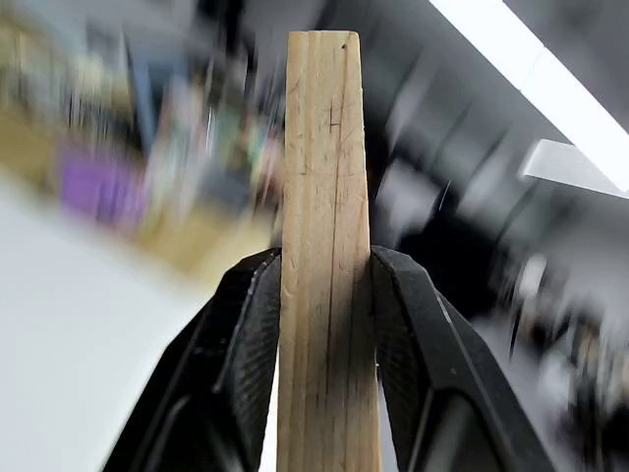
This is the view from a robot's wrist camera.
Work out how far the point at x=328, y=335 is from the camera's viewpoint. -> 88 millimetres
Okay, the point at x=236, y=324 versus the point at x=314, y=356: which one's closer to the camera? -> The point at x=236, y=324
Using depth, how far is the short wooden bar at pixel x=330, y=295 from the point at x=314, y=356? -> 18 millimetres
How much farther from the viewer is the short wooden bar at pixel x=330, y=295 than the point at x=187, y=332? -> 29 millimetres
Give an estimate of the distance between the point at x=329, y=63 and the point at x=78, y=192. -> 518 millimetres
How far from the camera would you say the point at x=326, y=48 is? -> 113 millimetres
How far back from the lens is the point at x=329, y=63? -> 111 millimetres
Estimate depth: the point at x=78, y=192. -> 463 millimetres
